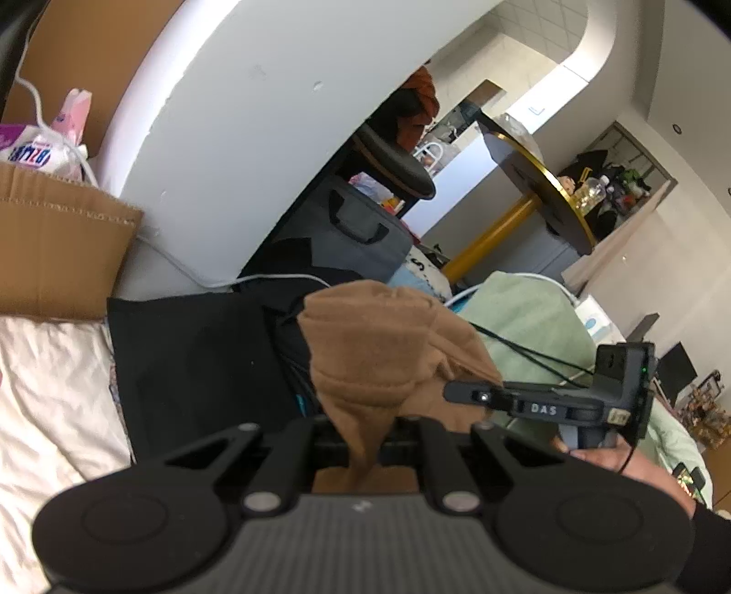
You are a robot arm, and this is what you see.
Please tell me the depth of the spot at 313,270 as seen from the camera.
Approximately 69.1 centimetres
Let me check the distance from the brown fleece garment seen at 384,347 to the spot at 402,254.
Approximately 76.6 centimetres
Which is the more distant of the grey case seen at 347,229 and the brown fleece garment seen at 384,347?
The grey case
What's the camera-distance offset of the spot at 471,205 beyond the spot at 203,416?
Approximately 167.1 centimetres
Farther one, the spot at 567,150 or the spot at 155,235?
The spot at 567,150
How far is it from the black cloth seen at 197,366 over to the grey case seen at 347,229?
Approximately 47.2 centimetres
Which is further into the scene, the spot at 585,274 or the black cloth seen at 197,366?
The spot at 585,274
